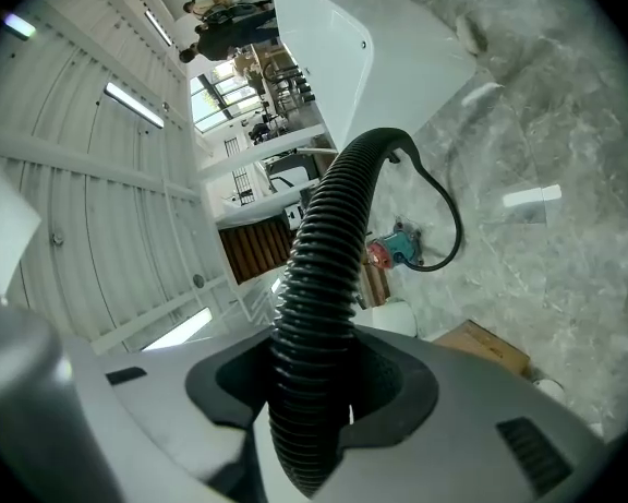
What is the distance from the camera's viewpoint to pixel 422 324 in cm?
172.4

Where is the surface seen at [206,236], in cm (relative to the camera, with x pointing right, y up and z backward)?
(-203.4, 27.4, -278.4)

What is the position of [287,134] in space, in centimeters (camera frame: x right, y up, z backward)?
(-49.7, 218.3, -265.4)

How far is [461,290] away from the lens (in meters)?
0.983

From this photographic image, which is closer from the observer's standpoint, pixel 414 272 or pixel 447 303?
pixel 447 303

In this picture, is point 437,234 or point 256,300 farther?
point 256,300

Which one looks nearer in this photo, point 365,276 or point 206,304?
point 206,304

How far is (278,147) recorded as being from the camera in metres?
2.724

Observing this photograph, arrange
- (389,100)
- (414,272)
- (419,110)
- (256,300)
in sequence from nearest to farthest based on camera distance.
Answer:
1. (389,100)
2. (419,110)
3. (414,272)
4. (256,300)

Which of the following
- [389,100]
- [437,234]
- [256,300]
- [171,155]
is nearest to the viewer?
[389,100]

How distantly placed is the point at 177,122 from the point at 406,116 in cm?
437.7

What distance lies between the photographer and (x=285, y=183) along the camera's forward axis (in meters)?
3.212

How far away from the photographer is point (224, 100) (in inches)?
170.80

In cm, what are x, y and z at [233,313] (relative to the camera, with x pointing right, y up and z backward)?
(-159.0, -125.4, -300.7)

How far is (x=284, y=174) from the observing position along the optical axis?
10.411ft

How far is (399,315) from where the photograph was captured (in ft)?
6.227

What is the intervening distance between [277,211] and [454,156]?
3.901 meters

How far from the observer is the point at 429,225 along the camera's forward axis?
45.69 inches

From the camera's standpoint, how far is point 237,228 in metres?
3.659

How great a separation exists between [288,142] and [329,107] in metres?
2.322

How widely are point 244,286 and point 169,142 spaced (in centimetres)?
336.7

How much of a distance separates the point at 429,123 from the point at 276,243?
4.259 meters

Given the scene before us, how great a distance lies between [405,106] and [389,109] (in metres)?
0.089
